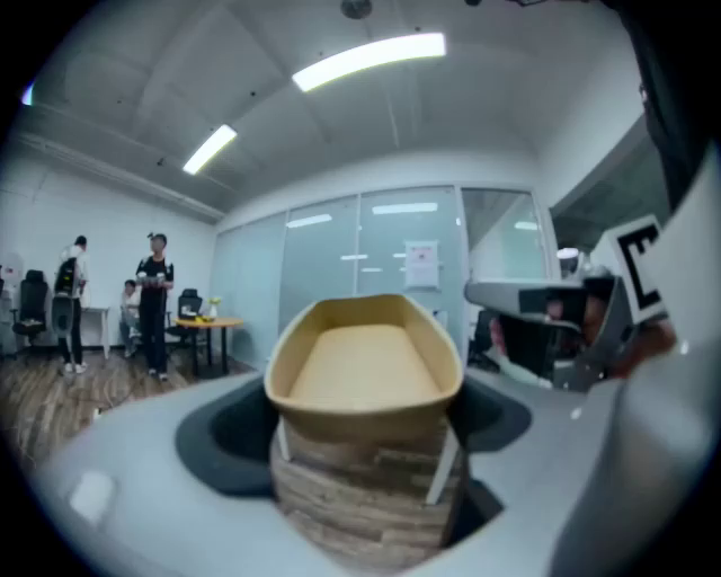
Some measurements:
distance camera point (257, 264)
Answer in cm.
228 cm.
Compute the norm of the vector from point (255, 310) to point (257, 264). Answer in cm.
68 cm.
Work out which of point (354, 152) and point (243, 251) is closer to the camera.
Point (354, 152).
Tell me the distance from the camera to point (459, 220). Answer in cm.
148 cm.
Is it point (255, 310) or point (457, 216) that's farther from the camera?
Point (255, 310).
